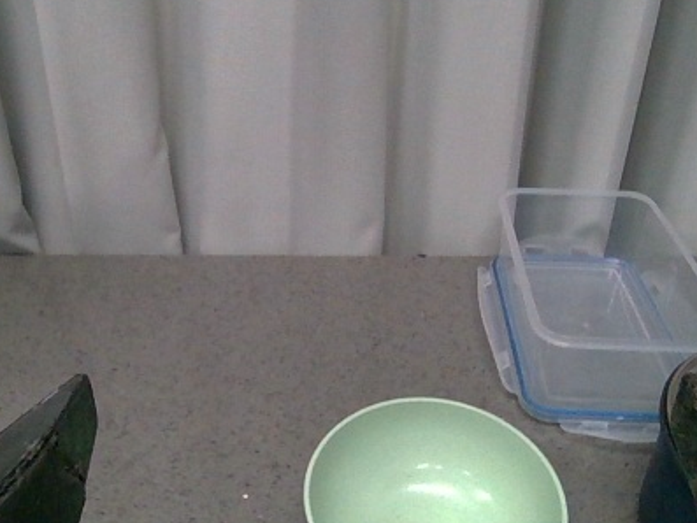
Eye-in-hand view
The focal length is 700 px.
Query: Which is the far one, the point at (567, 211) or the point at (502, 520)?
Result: I'd go with the point at (567, 211).
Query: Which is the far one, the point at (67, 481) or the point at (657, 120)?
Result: I'd go with the point at (657, 120).
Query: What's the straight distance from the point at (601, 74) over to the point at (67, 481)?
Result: Roughly 59cm.
